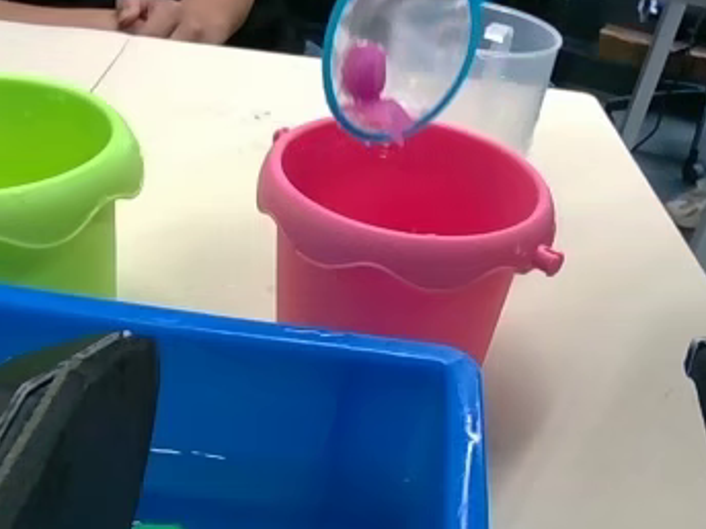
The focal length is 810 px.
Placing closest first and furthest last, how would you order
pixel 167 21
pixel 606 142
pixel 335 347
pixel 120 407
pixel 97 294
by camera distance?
pixel 120 407 < pixel 335 347 < pixel 97 294 < pixel 606 142 < pixel 167 21

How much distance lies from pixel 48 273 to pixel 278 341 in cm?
9.7

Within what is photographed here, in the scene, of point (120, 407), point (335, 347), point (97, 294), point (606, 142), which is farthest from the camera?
point (606, 142)

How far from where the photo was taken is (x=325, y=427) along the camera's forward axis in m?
0.231

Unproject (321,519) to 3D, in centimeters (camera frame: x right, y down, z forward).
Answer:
(-1.0, 7.8, 24.2)

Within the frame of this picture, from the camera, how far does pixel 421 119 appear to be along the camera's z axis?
316 millimetres

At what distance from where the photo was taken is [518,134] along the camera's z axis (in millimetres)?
408

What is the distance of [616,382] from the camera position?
34.5cm

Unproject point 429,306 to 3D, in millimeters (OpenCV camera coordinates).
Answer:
(26, 15, 269)

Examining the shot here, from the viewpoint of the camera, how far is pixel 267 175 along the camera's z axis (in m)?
0.288

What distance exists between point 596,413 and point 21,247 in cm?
22.7

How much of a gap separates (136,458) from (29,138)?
10.97 inches

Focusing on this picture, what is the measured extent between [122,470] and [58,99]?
27.5 cm

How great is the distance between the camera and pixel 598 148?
1.880 feet

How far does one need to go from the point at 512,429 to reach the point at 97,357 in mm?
256

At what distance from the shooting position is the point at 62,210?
0.267m

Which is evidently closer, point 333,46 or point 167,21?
point 333,46

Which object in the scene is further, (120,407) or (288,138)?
(288,138)

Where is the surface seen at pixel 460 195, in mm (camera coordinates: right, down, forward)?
(46, -29, 341)

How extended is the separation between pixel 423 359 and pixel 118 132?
0.496 ft

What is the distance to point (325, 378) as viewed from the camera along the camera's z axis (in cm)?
22.5

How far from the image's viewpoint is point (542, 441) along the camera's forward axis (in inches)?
12.17

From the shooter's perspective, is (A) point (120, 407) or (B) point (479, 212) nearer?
(A) point (120, 407)
